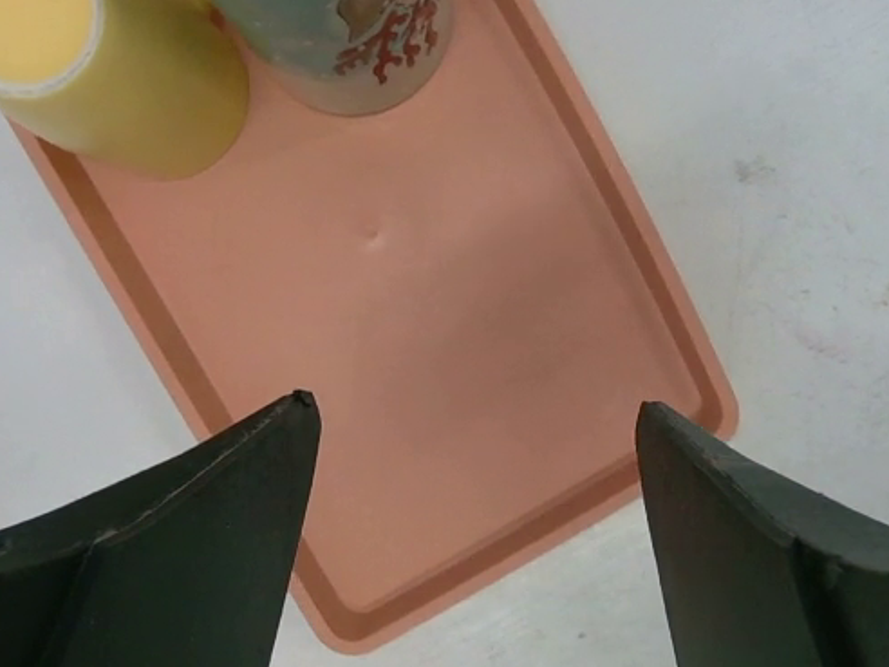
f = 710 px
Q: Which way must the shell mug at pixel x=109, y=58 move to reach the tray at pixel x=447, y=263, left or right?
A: Right.
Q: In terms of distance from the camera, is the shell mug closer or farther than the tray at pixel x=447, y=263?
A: Closer.
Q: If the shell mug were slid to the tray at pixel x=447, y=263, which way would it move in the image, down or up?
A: Down.
